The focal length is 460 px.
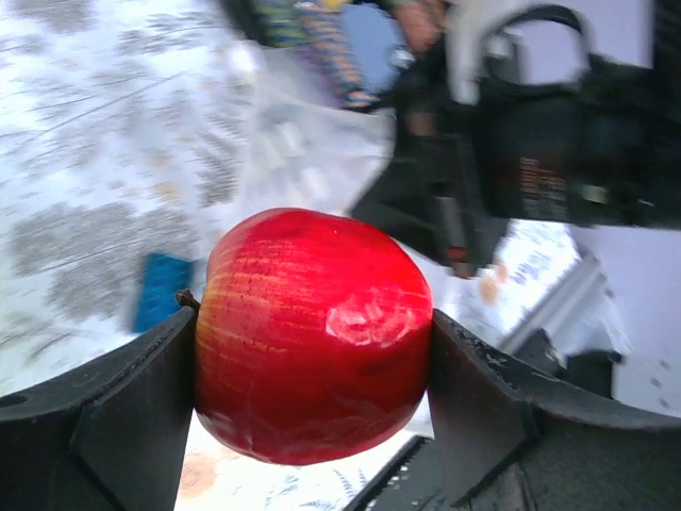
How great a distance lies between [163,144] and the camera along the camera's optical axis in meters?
0.376

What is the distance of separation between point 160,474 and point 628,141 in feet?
0.570

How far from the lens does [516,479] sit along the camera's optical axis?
7.7 centimetres

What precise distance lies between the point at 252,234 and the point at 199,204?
28.3 centimetres

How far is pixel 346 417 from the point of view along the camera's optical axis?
112mm

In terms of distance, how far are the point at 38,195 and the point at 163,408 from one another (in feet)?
0.936

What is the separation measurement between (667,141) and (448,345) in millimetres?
103

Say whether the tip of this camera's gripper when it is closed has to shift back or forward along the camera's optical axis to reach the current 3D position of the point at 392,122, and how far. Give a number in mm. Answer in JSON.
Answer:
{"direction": "forward", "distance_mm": 53}

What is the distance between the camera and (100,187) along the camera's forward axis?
341 millimetres

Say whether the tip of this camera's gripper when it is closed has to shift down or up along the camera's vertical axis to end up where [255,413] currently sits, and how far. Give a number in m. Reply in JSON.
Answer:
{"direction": "down", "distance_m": 0.018}

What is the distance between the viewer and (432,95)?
176mm

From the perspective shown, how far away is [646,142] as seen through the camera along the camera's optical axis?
15.5cm

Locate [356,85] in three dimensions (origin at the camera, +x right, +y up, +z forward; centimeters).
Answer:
(1.6, 16.9, 45.9)

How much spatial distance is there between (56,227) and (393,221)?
0.241 m

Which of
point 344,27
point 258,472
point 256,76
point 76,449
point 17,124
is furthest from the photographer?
point 344,27

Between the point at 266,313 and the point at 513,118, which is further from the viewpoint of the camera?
the point at 513,118

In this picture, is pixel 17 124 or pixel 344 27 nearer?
pixel 17 124

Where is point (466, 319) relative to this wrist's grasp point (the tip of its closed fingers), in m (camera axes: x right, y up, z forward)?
(0.159, -0.057, 0.403)

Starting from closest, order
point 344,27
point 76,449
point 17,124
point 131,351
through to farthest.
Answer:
point 76,449
point 131,351
point 17,124
point 344,27

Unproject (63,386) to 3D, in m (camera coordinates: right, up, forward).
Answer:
(-0.050, -0.024, 0.079)

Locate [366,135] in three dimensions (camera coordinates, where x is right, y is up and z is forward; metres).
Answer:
(0.028, 0.133, 0.514)

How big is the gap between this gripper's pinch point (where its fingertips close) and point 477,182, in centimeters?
8.8

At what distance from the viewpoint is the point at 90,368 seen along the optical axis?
9.0 cm

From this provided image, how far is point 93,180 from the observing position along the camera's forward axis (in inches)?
13.32

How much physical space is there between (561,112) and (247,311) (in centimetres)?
13.6

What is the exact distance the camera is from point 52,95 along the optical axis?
0.332 meters

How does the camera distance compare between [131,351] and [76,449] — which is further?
[131,351]
